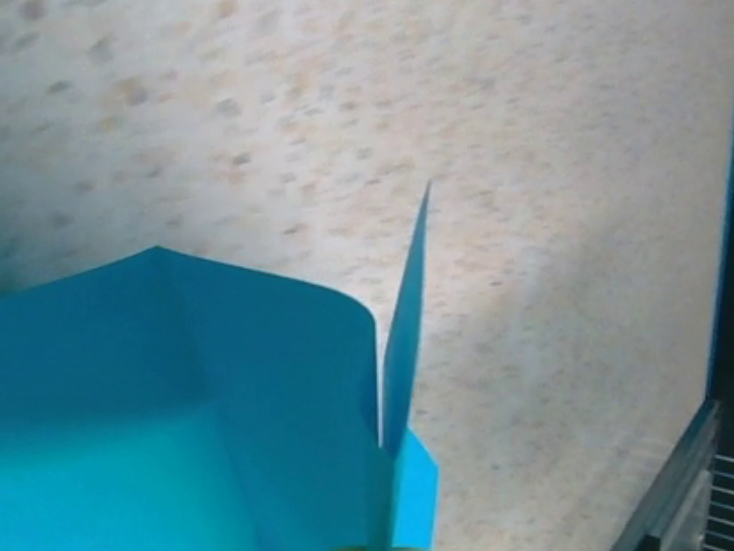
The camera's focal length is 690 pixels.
By my estimate, pixel (452, 71) is 0.211 m from the camera.
In camera coordinates, pixel (349, 199) has a depth of 0.180 m.
Of pixel (496, 546) and pixel (191, 420), the more remote from the camera is pixel (496, 546).
Measured from the camera, pixel (489, 546) is 0.277 m away.
Pixel (558, 182) lies at roughly 0.284 m from the camera.
The camera's distance to pixel (542, 43) comes out to 0.256 m.
The Euclidean distance from pixel (489, 546) to pixel (452, 71) measures 0.186 m.
The vector from pixel (496, 546) to pixel (349, 199) has a length of 0.180 m.
